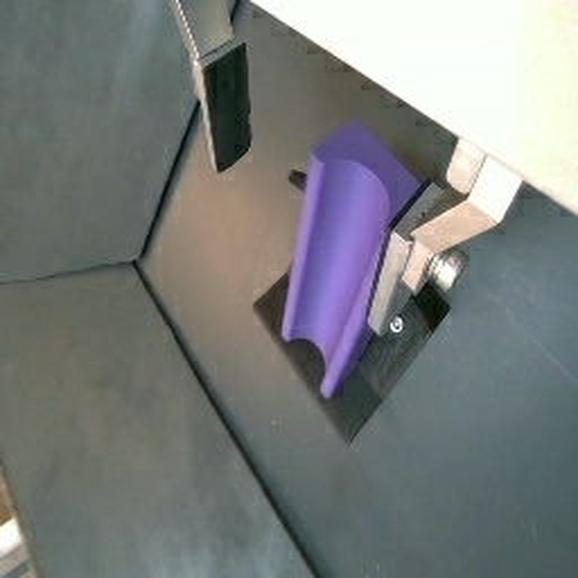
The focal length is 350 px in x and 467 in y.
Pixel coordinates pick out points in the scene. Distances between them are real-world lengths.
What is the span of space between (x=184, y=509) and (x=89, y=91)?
0.337 metres

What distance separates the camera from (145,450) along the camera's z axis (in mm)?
374

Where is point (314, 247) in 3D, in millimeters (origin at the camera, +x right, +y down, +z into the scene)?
(20, -20, 221)

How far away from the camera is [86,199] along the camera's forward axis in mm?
411

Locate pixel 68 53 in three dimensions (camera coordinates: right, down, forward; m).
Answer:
(-0.213, -0.176, 0.347)

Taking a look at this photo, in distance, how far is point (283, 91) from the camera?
1.061 feet

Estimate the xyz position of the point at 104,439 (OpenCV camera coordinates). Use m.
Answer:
(-0.192, 0.122, 0.378)

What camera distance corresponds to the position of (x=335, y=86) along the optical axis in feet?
0.973

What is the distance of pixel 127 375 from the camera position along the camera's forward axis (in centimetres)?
40.4

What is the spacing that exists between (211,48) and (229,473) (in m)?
0.316

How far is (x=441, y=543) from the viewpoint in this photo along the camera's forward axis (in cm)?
27.8

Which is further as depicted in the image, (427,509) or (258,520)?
(258,520)

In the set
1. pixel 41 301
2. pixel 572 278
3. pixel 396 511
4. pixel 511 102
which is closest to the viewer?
pixel 511 102

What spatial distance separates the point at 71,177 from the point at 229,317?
219mm

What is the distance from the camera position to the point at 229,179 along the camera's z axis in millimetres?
365

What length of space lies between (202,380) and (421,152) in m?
0.292

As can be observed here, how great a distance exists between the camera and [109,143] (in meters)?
0.385

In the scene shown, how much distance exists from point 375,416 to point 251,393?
0.436ft

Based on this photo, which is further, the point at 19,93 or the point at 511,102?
the point at 19,93

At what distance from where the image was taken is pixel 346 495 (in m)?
0.321

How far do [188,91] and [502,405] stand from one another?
355 millimetres

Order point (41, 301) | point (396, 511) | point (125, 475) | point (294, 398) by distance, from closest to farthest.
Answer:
1. point (396, 511)
2. point (294, 398)
3. point (125, 475)
4. point (41, 301)
